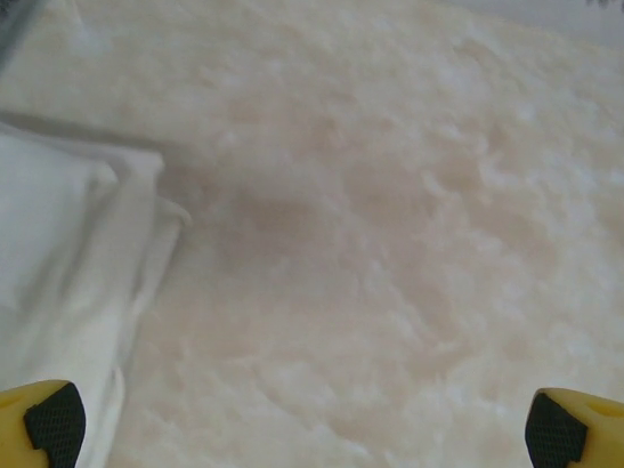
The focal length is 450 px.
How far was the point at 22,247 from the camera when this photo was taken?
0.674 feet

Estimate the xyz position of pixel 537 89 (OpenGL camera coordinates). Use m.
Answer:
(0.202, 0.129, -0.407)

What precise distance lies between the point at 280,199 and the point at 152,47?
0.167 meters

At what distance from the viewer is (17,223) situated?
209mm

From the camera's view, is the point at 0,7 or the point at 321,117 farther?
the point at 0,7

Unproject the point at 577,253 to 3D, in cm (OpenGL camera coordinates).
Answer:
(19.7, -1.5, -33.5)

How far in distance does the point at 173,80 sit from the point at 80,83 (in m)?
0.067

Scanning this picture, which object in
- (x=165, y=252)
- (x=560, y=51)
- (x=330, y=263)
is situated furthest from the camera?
(x=560, y=51)

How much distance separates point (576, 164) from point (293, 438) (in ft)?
1.025

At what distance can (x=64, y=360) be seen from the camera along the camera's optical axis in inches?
8.68

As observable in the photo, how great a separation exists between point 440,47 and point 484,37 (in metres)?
0.050

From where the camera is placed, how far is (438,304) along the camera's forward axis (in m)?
0.298

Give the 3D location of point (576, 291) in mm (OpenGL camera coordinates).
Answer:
(188, -41, -320)

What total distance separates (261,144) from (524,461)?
0.874 feet

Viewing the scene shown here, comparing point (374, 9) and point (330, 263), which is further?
point (374, 9)

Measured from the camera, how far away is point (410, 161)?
0.346 metres

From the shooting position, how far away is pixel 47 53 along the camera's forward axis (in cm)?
33.5

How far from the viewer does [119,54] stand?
0.346 metres

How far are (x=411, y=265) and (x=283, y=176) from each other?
109 millimetres

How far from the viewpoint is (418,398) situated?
268 mm

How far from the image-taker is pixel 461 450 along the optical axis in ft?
0.851

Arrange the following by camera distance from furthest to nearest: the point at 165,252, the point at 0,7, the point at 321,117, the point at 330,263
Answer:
the point at 0,7
the point at 321,117
the point at 330,263
the point at 165,252

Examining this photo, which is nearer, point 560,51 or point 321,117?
point 321,117
